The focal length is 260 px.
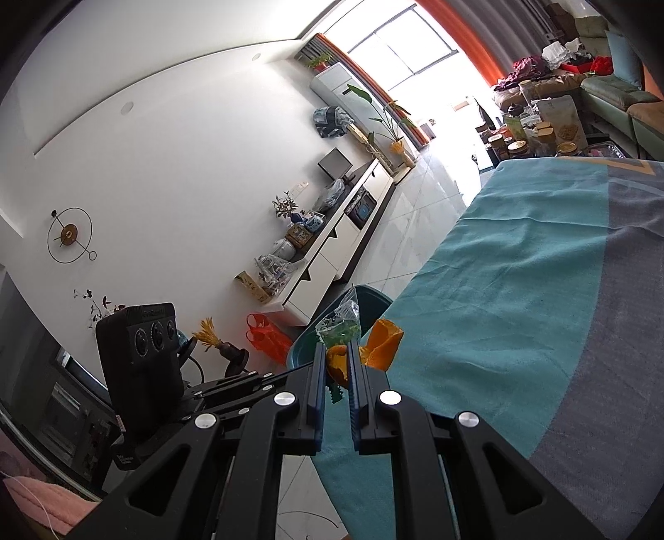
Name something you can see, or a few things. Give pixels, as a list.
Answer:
- orange peel [376, 345]

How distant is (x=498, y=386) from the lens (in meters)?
0.133

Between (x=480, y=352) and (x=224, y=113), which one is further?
(x=224, y=113)

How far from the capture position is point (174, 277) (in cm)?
157.3

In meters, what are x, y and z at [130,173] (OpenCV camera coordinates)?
(-1.602, -0.900, 1.385)

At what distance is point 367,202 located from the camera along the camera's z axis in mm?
2368

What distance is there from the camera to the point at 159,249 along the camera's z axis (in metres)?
1.526

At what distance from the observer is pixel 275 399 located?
75 millimetres

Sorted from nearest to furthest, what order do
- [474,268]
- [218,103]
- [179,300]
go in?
1. [474,268]
2. [179,300]
3. [218,103]

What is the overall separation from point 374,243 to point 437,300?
2.047 m

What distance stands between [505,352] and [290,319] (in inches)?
67.31

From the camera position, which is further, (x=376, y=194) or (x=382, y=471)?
(x=376, y=194)

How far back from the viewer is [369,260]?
2.071 m

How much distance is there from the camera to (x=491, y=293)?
185 millimetres

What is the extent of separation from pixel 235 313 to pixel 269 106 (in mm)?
2311

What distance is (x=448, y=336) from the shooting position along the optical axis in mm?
191

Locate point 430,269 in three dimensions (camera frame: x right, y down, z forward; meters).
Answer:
(0.104, -0.020, 0.261)

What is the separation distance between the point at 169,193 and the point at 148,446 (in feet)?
6.811
